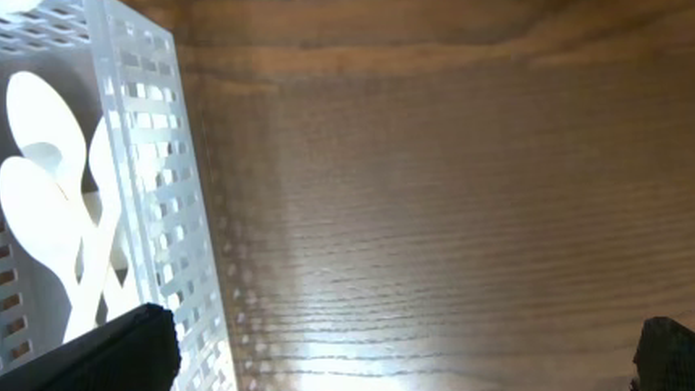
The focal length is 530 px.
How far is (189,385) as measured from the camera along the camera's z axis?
0.814 ft

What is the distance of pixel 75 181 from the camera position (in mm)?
298

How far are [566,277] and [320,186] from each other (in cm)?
14.6

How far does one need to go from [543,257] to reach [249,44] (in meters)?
0.200

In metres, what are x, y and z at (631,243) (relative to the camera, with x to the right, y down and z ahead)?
(0.159, 0.027, 0.280)

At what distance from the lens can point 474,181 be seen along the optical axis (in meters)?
0.284

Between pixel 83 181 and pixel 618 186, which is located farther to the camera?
pixel 83 181

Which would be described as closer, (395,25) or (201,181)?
(395,25)

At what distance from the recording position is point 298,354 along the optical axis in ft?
1.013

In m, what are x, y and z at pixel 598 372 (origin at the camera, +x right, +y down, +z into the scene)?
(0.144, 0.101, 0.292)

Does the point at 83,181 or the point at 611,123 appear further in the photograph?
the point at 83,181

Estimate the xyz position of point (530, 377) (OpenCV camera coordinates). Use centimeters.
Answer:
(10.5, 10.4, 29.6)

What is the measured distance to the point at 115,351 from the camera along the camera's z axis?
0.284 ft

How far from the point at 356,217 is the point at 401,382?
98 millimetres

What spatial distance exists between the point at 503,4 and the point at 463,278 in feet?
0.501

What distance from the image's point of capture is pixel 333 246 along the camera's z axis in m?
0.298

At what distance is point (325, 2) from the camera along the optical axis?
0.918 feet

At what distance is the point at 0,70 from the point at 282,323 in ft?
0.673

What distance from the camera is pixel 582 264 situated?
0.284 meters

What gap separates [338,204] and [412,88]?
76 mm

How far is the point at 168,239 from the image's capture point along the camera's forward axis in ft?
0.811
